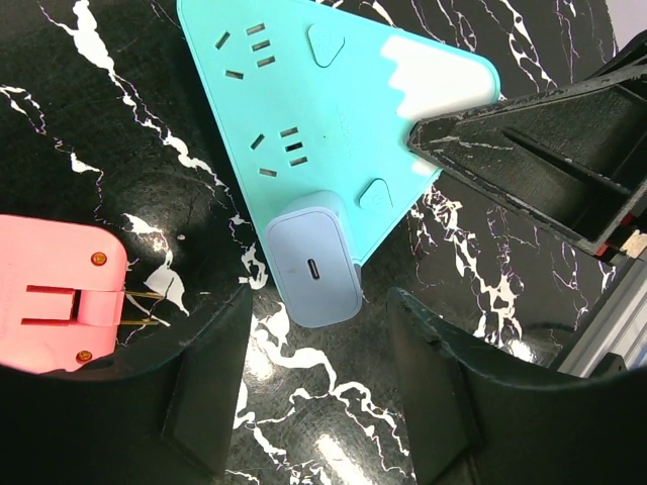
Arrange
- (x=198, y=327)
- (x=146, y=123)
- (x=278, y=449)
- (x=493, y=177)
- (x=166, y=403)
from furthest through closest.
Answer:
(x=278, y=449)
(x=146, y=123)
(x=493, y=177)
(x=198, y=327)
(x=166, y=403)

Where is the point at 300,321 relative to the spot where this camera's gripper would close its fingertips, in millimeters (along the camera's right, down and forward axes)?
(-7, 8, -7)

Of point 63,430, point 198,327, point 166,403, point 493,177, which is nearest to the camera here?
point 63,430

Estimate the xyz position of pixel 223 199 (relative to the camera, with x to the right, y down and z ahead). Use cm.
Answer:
(-5.0, -2.3, 19.5)

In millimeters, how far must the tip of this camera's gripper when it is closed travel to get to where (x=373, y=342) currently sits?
109

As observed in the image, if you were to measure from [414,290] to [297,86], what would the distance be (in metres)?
0.153

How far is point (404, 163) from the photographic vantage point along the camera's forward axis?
164 mm

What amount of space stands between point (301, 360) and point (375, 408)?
66mm

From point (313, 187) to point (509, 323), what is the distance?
0.722 ft

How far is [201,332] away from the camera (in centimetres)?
9.5

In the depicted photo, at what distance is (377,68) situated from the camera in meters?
0.156

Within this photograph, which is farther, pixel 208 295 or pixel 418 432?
pixel 208 295

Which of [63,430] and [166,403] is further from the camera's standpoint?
[166,403]

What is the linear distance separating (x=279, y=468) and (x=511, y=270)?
21.7 cm

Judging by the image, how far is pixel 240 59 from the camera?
0.157 meters

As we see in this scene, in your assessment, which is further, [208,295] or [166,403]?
[208,295]

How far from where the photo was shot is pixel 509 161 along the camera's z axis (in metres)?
0.154

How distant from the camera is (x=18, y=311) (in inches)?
5.72

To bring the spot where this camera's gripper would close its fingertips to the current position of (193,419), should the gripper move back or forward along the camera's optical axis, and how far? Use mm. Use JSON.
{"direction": "back", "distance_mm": 64}

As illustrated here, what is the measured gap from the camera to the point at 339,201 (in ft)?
0.519

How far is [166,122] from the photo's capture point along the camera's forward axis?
0.180 m

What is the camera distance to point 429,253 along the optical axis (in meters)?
0.262

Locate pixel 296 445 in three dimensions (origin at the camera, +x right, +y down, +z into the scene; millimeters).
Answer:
(-16, 114, 224)

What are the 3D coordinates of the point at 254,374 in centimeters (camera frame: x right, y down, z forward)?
(-3.8, 6.8, 20.9)

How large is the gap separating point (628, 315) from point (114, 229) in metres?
0.466

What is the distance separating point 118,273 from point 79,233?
0.021m

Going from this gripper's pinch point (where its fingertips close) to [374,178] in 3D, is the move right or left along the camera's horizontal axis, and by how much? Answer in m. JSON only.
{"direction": "right", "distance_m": 0.023}
